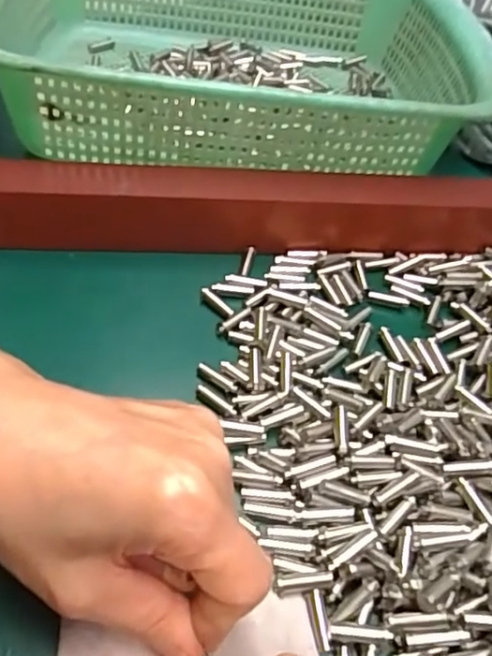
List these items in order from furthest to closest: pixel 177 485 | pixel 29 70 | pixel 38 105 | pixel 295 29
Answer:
pixel 295 29, pixel 38 105, pixel 29 70, pixel 177 485

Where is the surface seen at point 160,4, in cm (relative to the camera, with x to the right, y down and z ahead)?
(-6.4, -24.3, 43.9)

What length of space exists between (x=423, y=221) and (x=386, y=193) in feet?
0.124

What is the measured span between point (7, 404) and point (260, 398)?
0.113 metres

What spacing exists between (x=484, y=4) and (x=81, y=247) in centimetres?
32.2

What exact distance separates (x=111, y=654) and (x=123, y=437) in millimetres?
78

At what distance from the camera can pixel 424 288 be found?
318 mm

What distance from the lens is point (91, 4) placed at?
43.1cm

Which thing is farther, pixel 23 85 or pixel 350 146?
pixel 350 146

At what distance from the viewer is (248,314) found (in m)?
0.291

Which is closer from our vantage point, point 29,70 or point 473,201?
point 29,70

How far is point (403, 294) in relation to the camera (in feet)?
1.031

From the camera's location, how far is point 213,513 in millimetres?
162

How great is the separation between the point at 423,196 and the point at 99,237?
0.170 meters

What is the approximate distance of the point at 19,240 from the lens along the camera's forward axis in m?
0.301

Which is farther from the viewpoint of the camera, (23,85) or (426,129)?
(426,129)

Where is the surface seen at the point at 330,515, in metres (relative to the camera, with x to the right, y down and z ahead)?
(0.031, 0.070, 0.224)

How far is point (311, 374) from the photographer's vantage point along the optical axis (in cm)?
27.3

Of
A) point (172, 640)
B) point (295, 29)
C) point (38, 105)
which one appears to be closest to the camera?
point (172, 640)

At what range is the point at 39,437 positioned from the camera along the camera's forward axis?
169 millimetres

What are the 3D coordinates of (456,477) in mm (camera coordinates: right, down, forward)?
(83, 59, 239)

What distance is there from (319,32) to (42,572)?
1.417 ft

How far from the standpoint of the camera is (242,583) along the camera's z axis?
0.169 m
